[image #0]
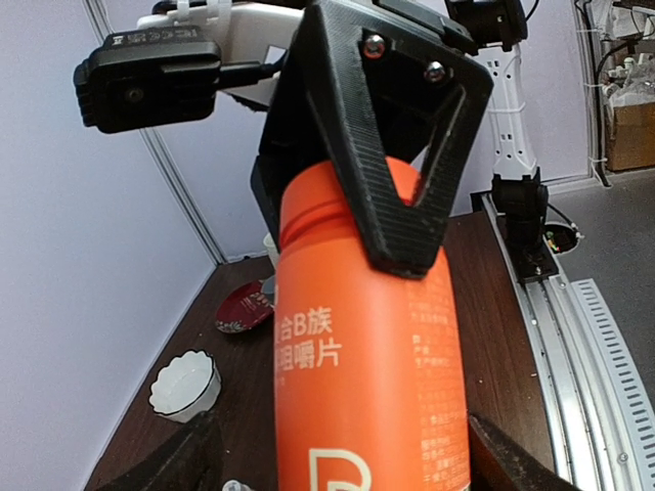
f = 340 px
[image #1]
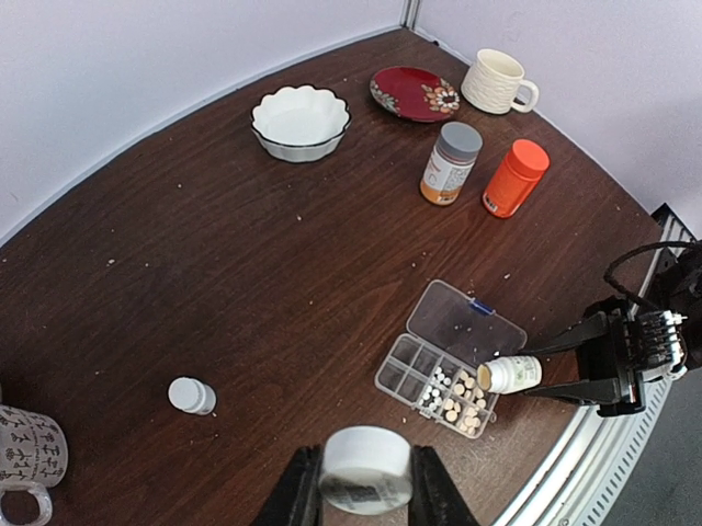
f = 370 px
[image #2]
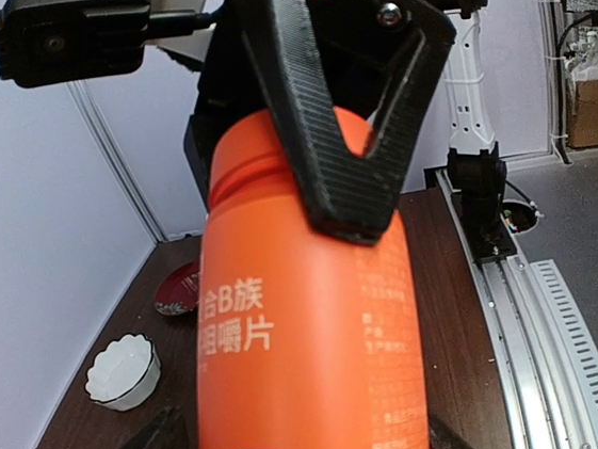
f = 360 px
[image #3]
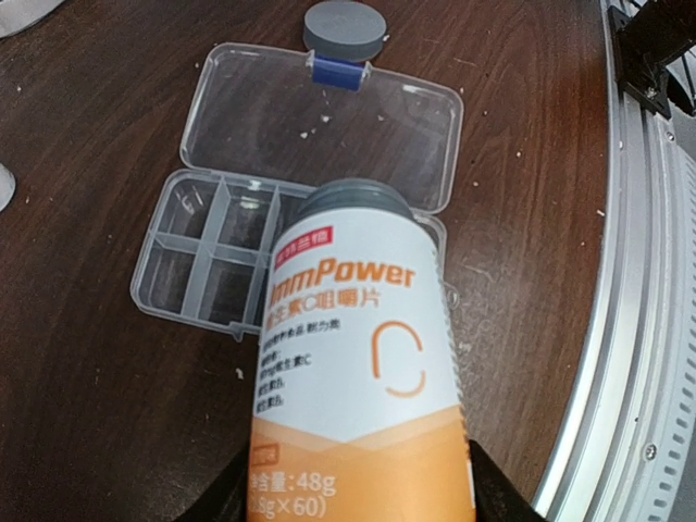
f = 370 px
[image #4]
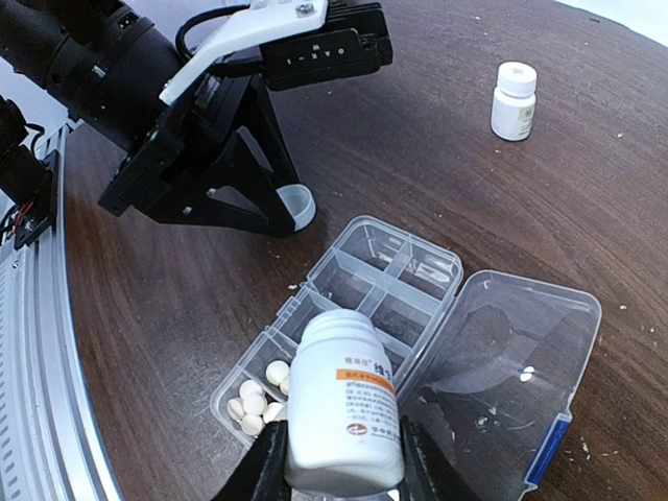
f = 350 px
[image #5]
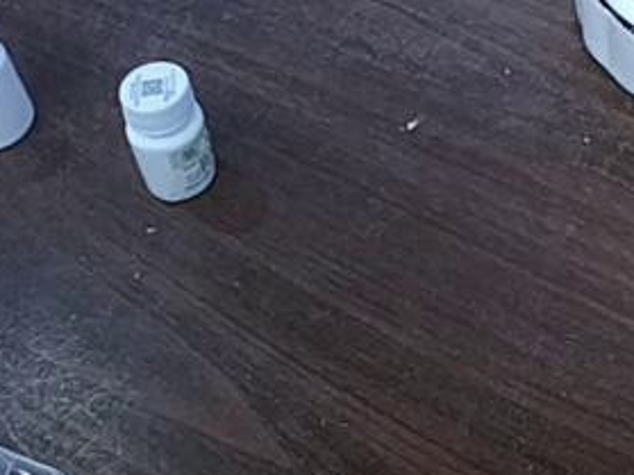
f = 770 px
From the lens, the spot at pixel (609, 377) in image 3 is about 16.7 centimetres away.
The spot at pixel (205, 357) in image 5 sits 25.9 centimetres from the camera.
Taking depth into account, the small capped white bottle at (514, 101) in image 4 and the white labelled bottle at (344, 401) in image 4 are 20.8 centimetres apart.
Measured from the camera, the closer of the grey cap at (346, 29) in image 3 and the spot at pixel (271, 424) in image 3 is the spot at pixel (271, 424) in image 3.
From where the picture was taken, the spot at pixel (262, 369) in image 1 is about 36.6 centimetres away.
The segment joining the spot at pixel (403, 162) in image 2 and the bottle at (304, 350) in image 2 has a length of 4.5 centimetres.
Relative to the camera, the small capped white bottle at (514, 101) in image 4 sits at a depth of 19.7 centimetres.
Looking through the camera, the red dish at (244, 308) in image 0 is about 69.1 centimetres away.
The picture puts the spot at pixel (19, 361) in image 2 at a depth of 47.2 centimetres.
